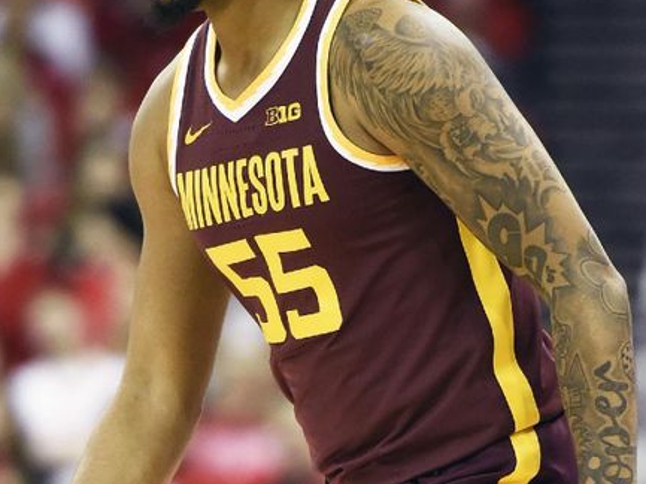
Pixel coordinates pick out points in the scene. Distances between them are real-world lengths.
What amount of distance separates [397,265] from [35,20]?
1435 cm

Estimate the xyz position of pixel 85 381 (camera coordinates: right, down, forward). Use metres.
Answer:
(-0.97, 0.57, 18.16)

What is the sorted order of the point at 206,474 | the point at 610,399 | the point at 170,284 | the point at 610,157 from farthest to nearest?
the point at 610,157, the point at 206,474, the point at 170,284, the point at 610,399

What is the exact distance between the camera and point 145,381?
28.8 ft

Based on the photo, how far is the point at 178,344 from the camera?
28.8 feet

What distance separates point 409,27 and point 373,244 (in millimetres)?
460

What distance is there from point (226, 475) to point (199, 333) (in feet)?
29.0

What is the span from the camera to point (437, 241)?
784cm

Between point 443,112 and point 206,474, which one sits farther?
point 206,474

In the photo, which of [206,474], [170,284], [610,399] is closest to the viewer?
[610,399]

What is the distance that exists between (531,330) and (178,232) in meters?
0.94

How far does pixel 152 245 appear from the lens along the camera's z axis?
8.73 m

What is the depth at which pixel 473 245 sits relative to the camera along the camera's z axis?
785 cm

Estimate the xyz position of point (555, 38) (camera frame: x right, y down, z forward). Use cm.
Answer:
(130, -113, 2484)

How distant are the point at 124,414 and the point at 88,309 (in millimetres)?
10132

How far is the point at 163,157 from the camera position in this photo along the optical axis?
28.0 ft

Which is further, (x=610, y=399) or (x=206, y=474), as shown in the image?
(x=206, y=474)

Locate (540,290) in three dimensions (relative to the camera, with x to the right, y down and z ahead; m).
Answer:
(0.35, 0.08, 7.26)

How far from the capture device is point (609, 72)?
24.4m

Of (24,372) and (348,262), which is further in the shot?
(24,372)

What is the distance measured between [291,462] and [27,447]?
1132 millimetres

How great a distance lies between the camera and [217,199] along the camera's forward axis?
8.11m

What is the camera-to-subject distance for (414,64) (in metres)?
7.42
